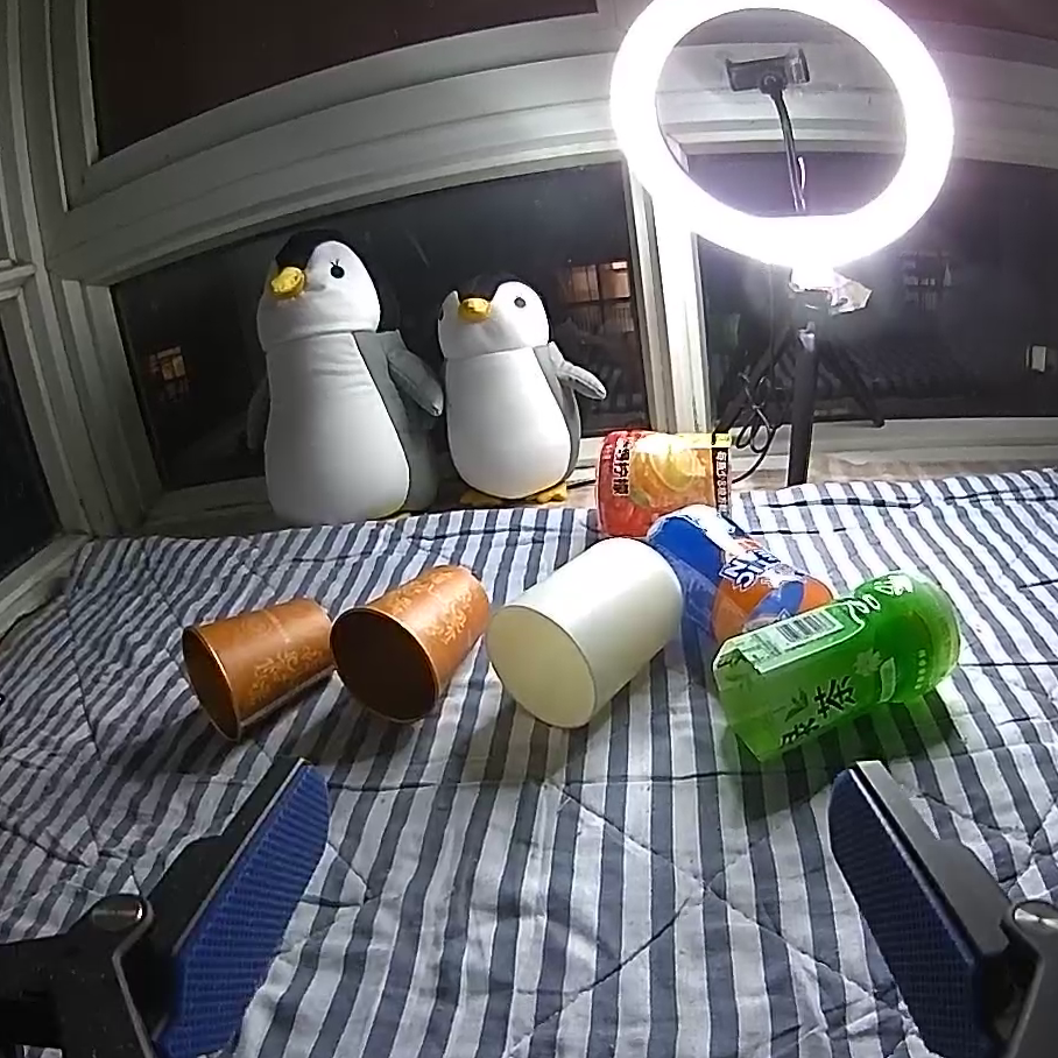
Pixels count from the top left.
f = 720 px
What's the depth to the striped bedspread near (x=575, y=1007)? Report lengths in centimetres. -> 23.0
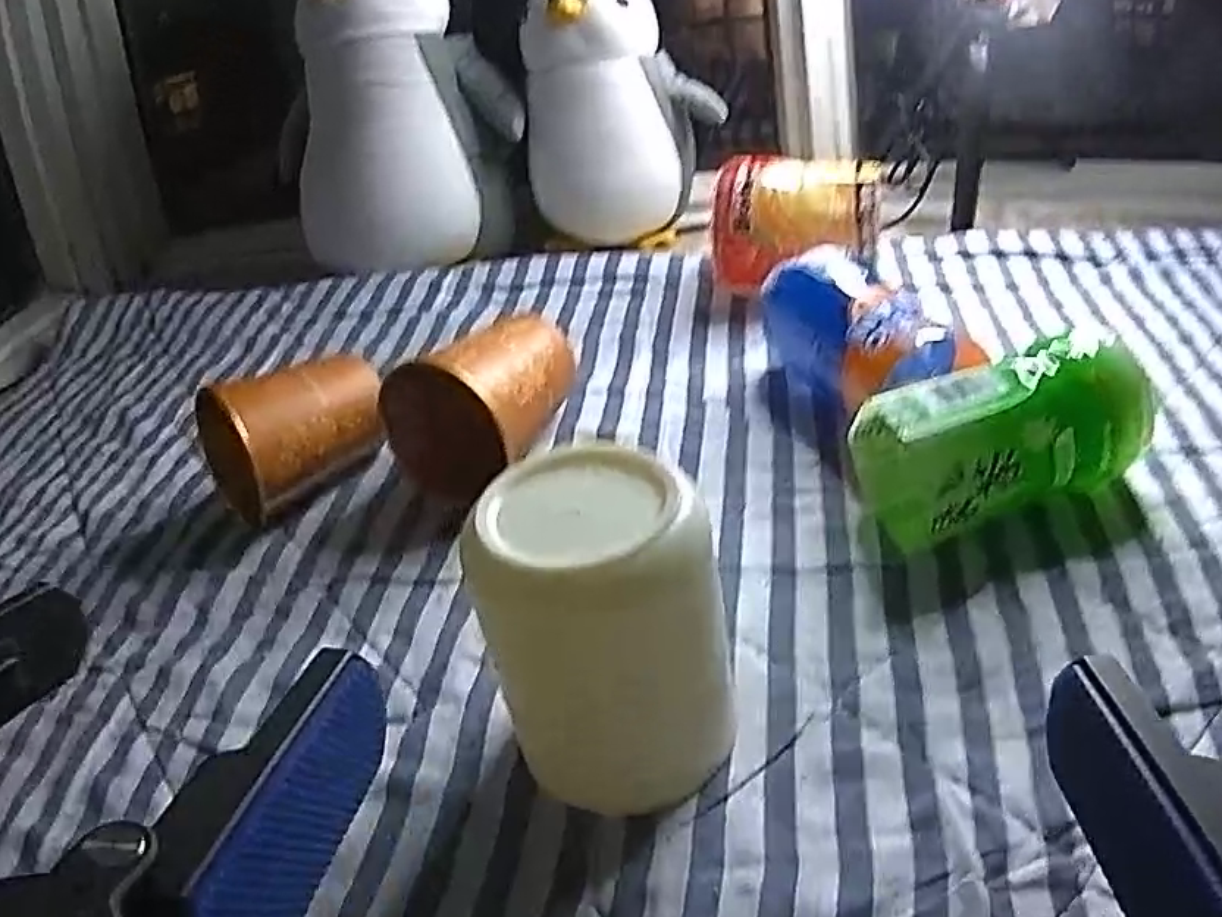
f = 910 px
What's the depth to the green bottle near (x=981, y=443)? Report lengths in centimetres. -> 32.8
